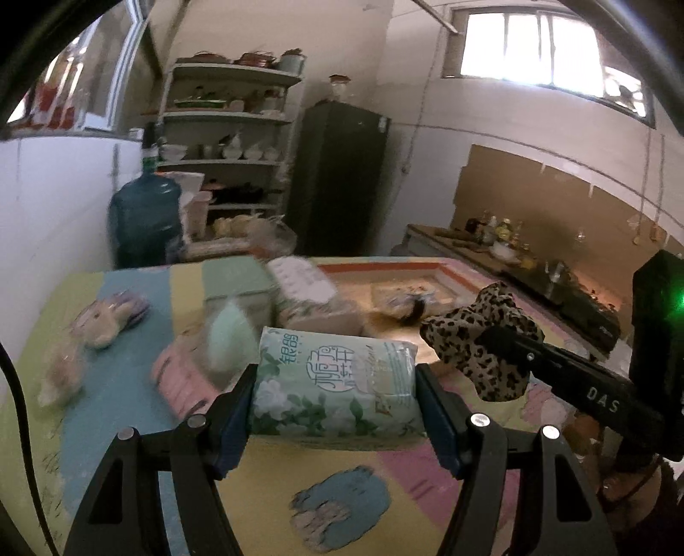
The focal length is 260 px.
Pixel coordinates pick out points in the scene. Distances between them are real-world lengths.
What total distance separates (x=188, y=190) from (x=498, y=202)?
175.3 centimetres

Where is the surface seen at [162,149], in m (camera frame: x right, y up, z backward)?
(-1.183, 0.999, -1.243)

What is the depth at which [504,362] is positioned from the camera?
0.145m

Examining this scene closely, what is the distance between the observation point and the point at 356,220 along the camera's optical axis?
6.968 ft

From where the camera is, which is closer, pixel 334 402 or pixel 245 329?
pixel 334 402

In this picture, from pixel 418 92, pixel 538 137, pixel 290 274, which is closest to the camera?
pixel 290 274

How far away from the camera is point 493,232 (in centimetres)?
135.6

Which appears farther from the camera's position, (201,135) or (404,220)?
(404,220)

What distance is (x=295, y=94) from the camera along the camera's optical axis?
1.649 m

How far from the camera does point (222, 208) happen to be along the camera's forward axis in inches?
66.34

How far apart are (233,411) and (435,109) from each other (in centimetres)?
227.9

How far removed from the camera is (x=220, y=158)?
61.71 inches

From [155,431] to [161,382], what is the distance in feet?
0.143

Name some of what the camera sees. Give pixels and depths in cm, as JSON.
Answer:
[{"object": "tissue pack", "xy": [334, 385], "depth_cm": 9.9}]

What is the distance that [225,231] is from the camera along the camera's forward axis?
1.225 metres

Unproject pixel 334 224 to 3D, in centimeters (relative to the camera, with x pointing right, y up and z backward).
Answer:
(-3.8, 59.6, -204.0)

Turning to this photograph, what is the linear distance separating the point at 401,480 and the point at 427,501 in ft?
0.091

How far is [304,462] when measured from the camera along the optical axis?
6.43 inches
